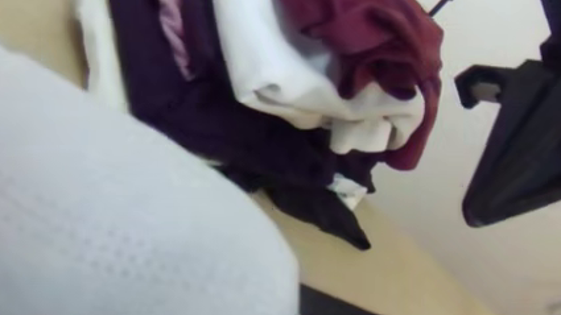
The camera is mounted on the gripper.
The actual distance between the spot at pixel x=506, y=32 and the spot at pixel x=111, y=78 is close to 1438 millimeters.
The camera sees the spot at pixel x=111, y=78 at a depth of 272 millimeters.
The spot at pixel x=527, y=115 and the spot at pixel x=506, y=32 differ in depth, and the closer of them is the spot at pixel x=527, y=115.
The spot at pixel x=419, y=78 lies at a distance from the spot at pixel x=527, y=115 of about 159 millimeters.
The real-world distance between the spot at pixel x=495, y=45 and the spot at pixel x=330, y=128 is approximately 1297 millimeters.
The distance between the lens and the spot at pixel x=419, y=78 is 321 millimeters.
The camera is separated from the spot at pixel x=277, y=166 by 345 millimeters.
